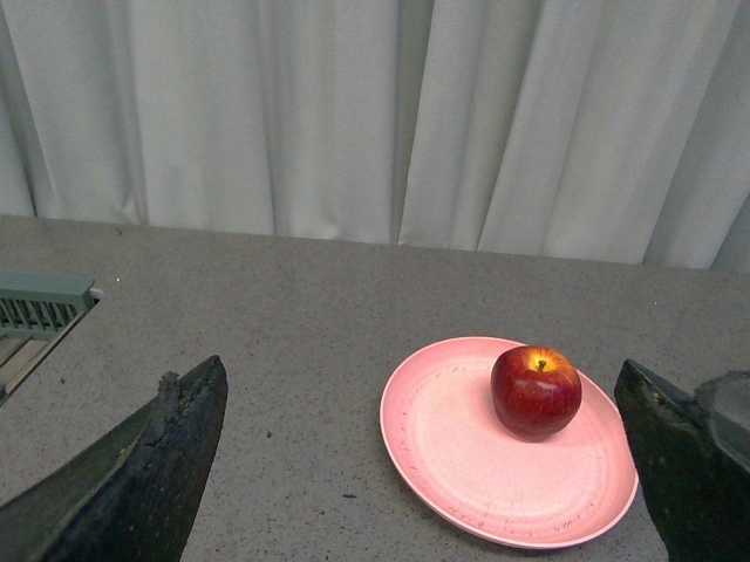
**Question:** How far is the apple from the fingertips along the camera's axes (x right, y down, z forward)? Express x, y, z in mm as the signed offset from the fingertips to it.
**Answer:** (127, 63, 297)

